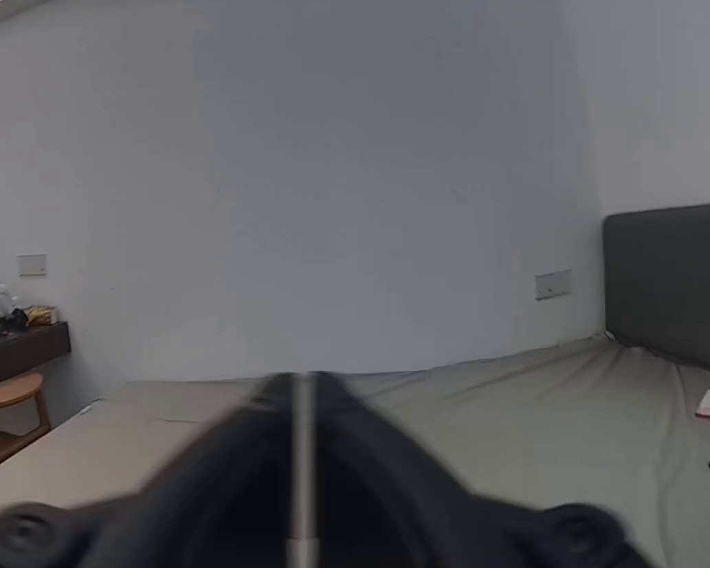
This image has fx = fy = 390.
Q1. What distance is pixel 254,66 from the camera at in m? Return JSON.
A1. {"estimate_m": 1.29}

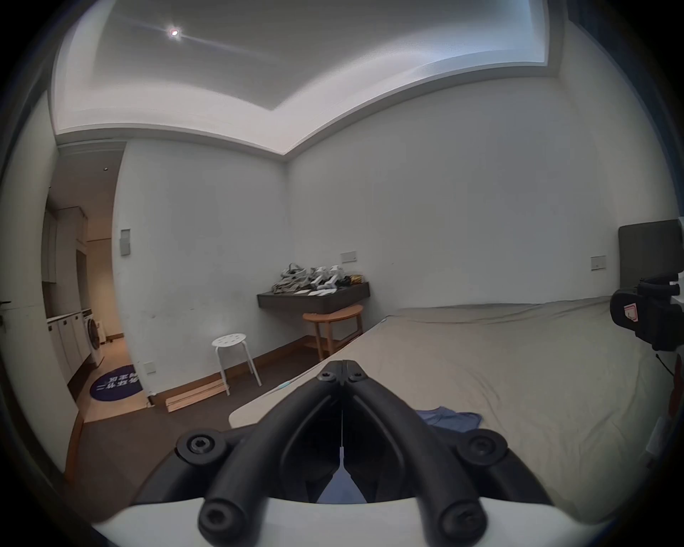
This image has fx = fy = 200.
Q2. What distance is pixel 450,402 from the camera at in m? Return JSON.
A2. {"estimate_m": 0.48}

